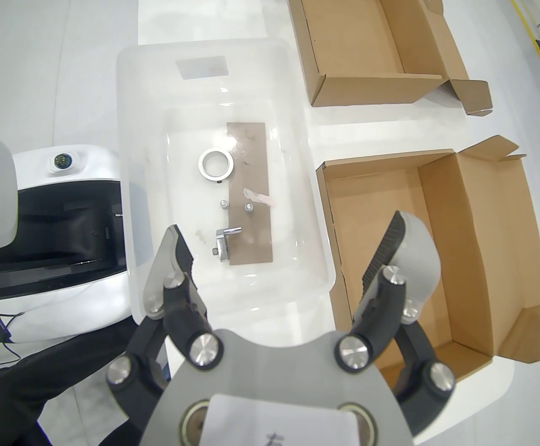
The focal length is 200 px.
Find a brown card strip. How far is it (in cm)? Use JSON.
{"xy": [248, 168], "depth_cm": 30.8}
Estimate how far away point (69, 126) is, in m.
0.87
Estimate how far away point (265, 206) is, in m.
0.30
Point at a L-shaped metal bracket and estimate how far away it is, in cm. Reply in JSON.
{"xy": [222, 241], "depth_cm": 28.6}
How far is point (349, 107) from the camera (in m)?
0.35
